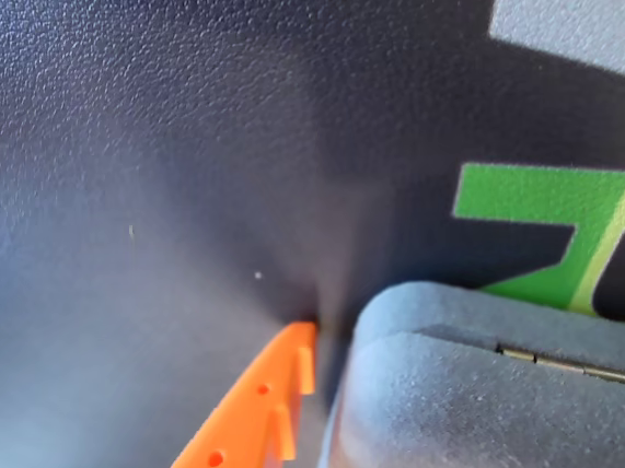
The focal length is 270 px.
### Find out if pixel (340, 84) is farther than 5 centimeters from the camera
yes

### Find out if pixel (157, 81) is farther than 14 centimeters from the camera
no

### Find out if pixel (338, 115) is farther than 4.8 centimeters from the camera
yes

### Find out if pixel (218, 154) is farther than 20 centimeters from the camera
no

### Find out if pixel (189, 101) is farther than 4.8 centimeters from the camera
yes

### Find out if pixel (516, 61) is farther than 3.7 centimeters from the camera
yes

